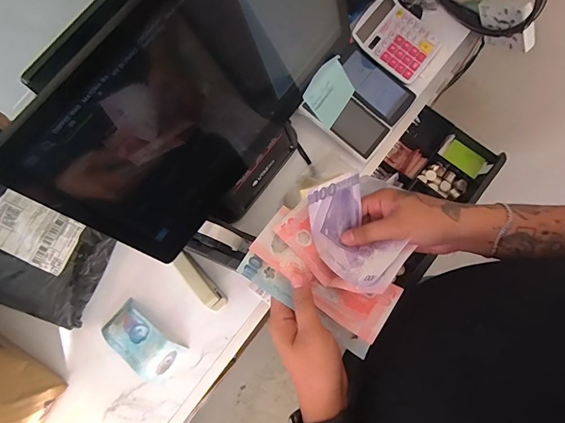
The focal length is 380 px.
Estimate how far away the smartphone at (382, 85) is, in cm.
67.6
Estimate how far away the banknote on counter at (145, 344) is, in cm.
59.5
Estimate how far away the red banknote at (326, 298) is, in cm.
38.8
